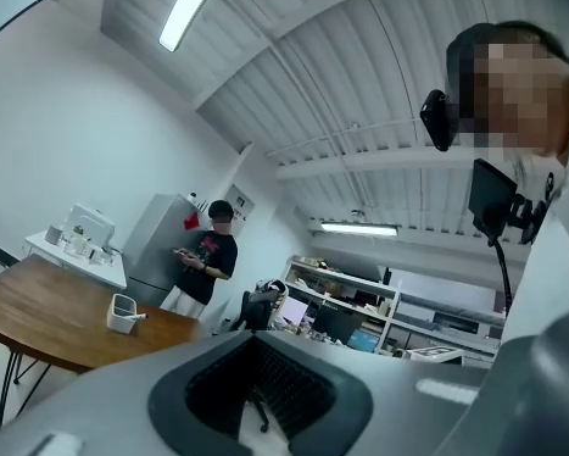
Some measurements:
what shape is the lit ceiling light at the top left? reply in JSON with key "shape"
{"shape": "long rectangle"}

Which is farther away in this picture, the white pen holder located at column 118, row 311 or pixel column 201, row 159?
pixel column 201, row 159

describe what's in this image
A tilted wide-angle view of a white room with a ribbed ceiling, showing a person in a dark t-shirt standing by a fridge, a wooden table with a white container on it, cluttered shelves at the back, and another person's blurred face close by at the upper right.

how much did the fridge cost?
Can't tell from a photo.

